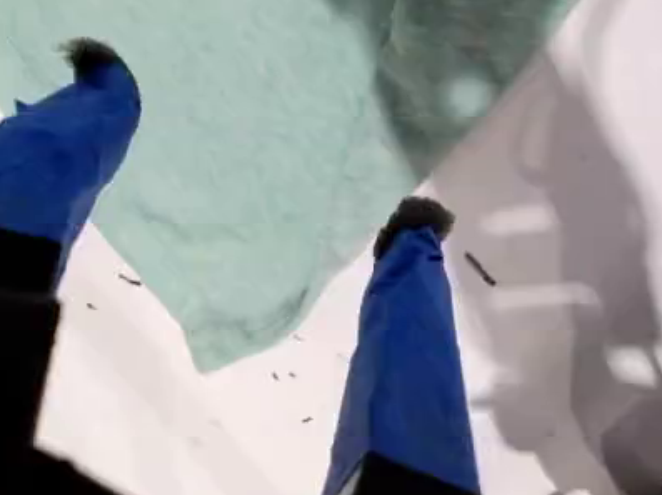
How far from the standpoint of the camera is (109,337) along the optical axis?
1.254 feet

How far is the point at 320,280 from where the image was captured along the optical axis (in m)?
0.324

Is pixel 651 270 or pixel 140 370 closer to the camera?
pixel 651 270

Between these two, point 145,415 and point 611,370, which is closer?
point 611,370

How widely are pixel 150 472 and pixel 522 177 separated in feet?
0.837

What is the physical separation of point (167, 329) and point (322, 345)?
0.243 ft

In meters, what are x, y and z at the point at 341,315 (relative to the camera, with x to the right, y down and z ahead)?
(0.004, 0.028, 0.330)

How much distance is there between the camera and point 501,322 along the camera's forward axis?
0.991 ft

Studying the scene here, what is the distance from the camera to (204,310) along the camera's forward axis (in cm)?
35.4

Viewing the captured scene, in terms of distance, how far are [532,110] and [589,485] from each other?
0.160 meters

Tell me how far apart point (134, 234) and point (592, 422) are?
199 mm

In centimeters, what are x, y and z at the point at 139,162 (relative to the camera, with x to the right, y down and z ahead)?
(-7.4, -3.3, 32.4)

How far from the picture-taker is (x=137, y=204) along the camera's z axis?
335mm

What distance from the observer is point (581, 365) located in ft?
0.970

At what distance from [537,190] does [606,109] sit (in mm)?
37

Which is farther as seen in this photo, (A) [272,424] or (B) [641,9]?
(A) [272,424]

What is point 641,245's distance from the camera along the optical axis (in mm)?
260

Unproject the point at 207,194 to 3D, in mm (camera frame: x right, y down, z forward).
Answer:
(-47, -20, 319)

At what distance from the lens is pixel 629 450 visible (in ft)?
0.994

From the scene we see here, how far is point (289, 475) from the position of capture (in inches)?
15.13

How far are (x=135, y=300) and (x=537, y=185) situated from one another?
188 mm
